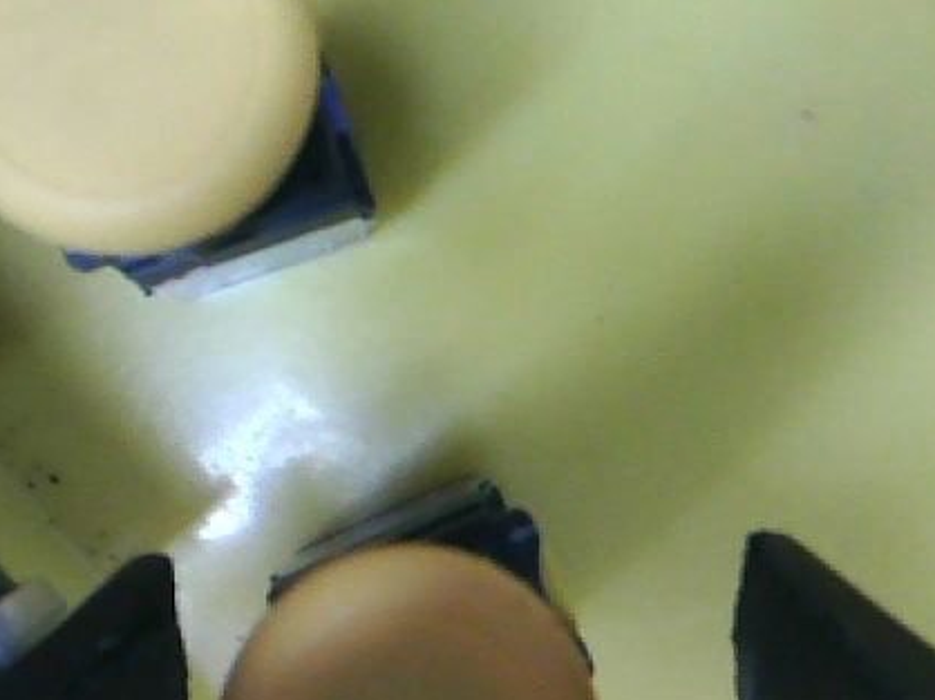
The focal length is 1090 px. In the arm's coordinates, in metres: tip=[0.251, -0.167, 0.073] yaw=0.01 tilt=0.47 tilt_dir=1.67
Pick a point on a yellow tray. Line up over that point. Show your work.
Yellow tray: pixel (777, 188)
Spot straight below the gripper: (474, 629)
Offset right in the image ≈ 0.051 m
Offset up in the image ≈ 0.061 m
Image right, in the arm's axes = (cos(yaw), sin(yaw)) = (cos(0.01), sin(0.01)) = (1.000, 0.010)
Image up, in the arm's axes = (-sin(yaw), cos(yaw)) = (-0.010, 1.000)
Move = offset right × image right + offset up × image up = 0.051 × (1.000, 0.010) + 0.061 × (-0.010, 1.000) = (0.050, 0.062) m
Target = tip + move = (0.251, -0.167) + (0.050, 0.062) = (0.301, -0.105) m
Length of the move = √(0.050² + 0.062²) = 0.080 m
Lined up before moving (within 0.02 m)? 0.080 ≥ 0.02, so no
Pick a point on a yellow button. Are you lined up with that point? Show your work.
Yellow button: pixel (119, 63)
Spot straight below the gripper: (474, 629)
Offset right in the image ≈ -0.032 m
Offset up in the image ≈ 0.057 m
Image right, in the arm's axes = (cos(yaw), sin(yaw)) = (cos(0.01), sin(0.01)) = (1.000, 0.010)
Image up, in the arm's axes = (-sin(yaw), cos(yaw)) = (-0.010, 1.000)
Move = offset right × image right + offset up × image up = -0.032 × (1.000, 0.010) + 0.057 × (-0.010, 1.000) = (-0.033, 0.057) m
Target = tip + move = (0.251, -0.167) + (-0.033, 0.057) = (0.218, -0.110) m
Length of the move = √((-0.033)² + 0.057²) = 0.066 m
Lined up (within 0.02 m)? 0.066 ≥ 0.02, so no
